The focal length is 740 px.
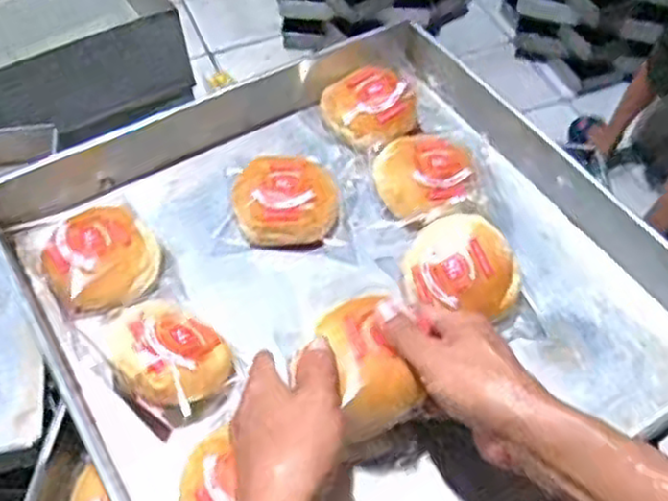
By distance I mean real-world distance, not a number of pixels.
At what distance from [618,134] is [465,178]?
156.3 cm

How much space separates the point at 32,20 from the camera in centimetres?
171.4

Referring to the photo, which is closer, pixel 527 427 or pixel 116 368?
pixel 527 427

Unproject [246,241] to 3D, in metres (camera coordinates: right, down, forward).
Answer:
(-0.078, -0.008, 0.665)

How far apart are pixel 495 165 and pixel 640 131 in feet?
4.848

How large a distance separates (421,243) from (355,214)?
83 millimetres

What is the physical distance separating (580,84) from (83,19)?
53.60 inches

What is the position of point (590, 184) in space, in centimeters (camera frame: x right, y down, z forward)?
(21.9, -5.6, 62.9)

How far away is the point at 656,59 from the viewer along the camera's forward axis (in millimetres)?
1861

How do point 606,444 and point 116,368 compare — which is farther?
point 116,368

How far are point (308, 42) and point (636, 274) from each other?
174.1cm

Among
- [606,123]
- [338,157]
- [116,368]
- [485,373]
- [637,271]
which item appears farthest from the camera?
[606,123]

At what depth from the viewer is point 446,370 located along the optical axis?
46.4 centimetres

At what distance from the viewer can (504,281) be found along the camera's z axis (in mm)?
607

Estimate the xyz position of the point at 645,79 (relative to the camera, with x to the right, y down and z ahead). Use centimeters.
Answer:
(80.9, -44.5, 191.4)

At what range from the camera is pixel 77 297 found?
58.4 cm

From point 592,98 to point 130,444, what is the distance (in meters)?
1.881

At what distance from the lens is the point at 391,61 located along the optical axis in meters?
0.776

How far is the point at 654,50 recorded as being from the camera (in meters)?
1.853

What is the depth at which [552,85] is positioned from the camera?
7.350ft

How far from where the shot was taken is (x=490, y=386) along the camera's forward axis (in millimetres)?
439

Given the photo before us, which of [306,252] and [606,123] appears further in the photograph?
[606,123]

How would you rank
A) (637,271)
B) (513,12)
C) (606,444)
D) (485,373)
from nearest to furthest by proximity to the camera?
(606,444), (485,373), (637,271), (513,12)
